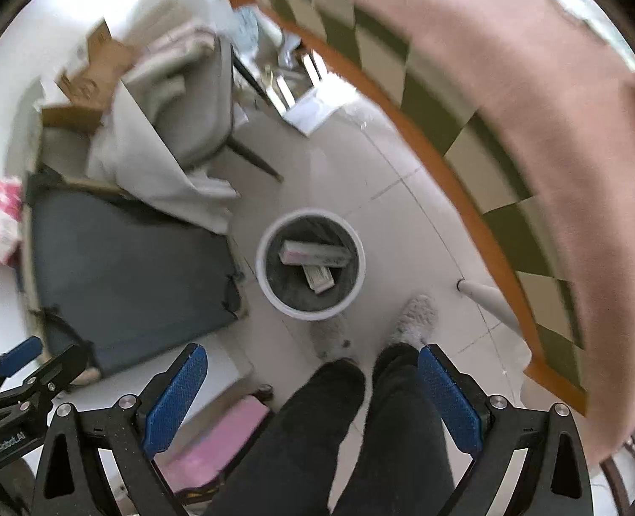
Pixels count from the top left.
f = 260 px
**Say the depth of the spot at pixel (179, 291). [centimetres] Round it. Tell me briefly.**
The spot at pixel (179, 291) appears at a camera distance of 60 centimetres.

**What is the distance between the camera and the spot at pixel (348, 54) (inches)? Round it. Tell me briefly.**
The estimated depth of the spot at pixel (348, 54) from the camera is 10 inches.

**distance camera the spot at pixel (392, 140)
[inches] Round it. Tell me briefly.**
The spot at pixel (392, 140) is at a depth of 31 inches.

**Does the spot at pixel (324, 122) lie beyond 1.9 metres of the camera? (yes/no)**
no

